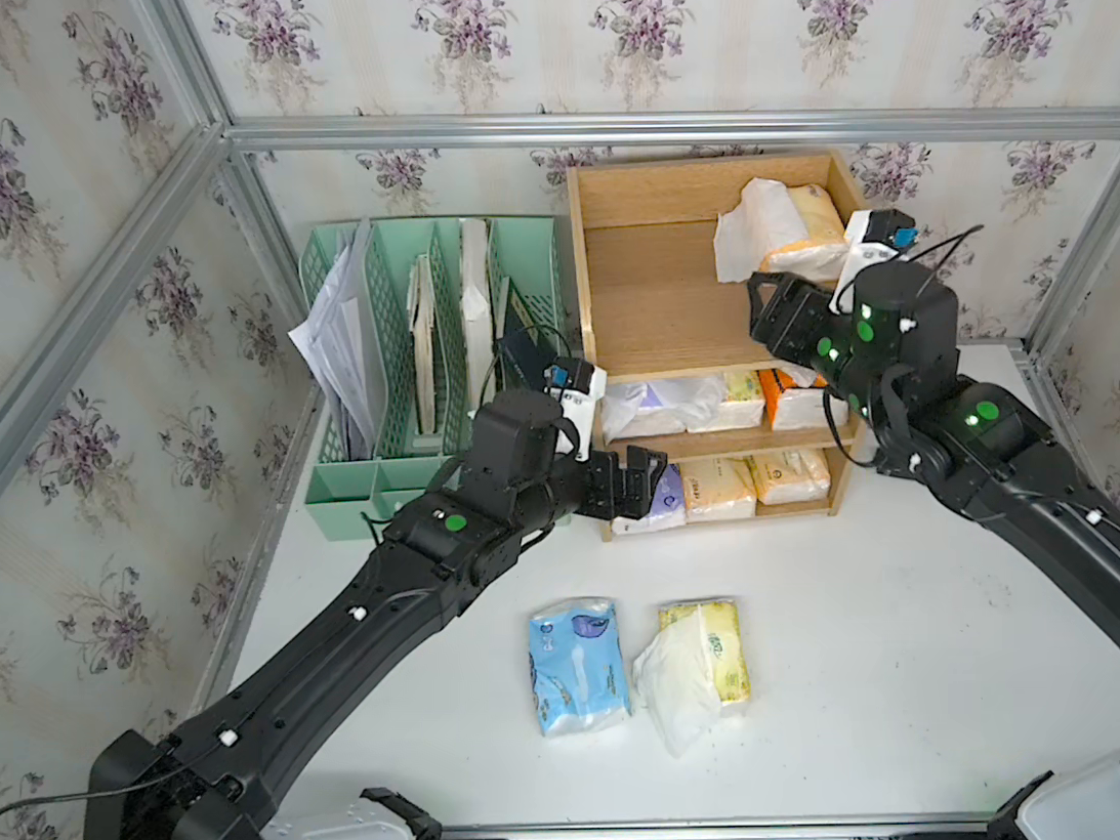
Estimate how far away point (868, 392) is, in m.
0.557
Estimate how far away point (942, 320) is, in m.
0.497
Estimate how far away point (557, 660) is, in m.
0.854
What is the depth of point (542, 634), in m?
0.881
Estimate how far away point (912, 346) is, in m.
0.506
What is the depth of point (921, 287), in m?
0.511
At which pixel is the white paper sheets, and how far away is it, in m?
(355, 381), 0.911 m
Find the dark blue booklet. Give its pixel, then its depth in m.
(528, 365), 1.034 m
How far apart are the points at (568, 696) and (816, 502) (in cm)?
40.6
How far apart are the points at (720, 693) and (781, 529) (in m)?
0.258
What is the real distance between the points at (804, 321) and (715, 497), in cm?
39.8
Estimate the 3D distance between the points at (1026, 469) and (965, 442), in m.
0.041
